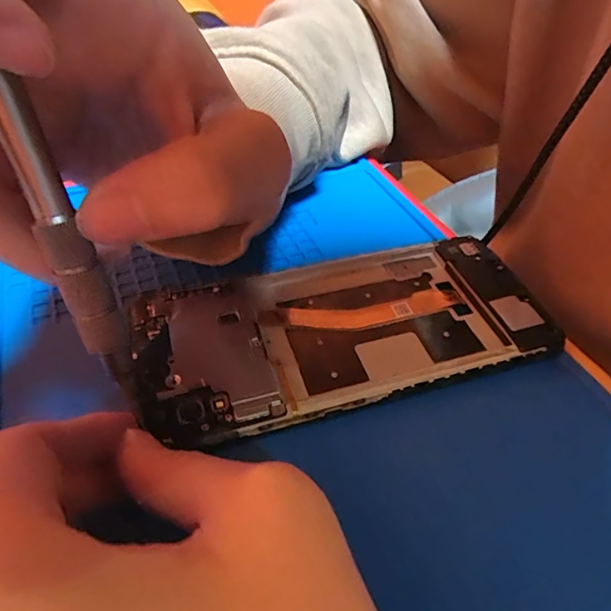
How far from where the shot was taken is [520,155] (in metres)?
0.317

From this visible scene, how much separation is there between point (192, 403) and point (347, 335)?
60mm

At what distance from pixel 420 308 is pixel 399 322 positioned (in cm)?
1.2

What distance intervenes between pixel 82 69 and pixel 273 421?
100mm

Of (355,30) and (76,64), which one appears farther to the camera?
(355,30)

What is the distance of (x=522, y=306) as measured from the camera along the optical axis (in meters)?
0.175

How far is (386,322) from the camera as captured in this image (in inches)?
6.89

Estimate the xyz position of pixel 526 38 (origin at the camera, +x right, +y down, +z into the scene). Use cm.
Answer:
(11.9, -14.2, 25.6)

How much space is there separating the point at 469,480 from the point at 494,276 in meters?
0.085

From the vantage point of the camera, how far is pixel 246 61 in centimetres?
20.6

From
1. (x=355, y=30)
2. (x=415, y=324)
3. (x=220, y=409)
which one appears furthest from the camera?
(x=355, y=30)

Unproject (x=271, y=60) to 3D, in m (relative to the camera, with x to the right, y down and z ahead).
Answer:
(-0.014, -0.103, 0.205)

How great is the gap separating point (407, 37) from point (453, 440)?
24.7cm

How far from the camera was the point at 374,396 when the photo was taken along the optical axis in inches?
5.85

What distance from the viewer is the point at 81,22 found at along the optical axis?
9.3cm

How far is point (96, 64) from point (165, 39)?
0.015m

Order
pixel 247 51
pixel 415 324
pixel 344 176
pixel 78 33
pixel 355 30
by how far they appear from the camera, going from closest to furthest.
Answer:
1. pixel 78 33
2. pixel 415 324
3. pixel 247 51
4. pixel 344 176
5. pixel 355 30

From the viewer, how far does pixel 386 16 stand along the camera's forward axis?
289mm

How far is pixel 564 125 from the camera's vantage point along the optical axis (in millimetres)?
221

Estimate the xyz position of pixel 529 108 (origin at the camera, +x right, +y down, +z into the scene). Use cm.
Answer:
(13.6, -11.8, 28.6)

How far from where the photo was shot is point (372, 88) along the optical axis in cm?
30.1

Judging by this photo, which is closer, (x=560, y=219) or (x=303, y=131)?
(x=303, y=131)

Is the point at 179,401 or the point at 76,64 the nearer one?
the point at 76,64
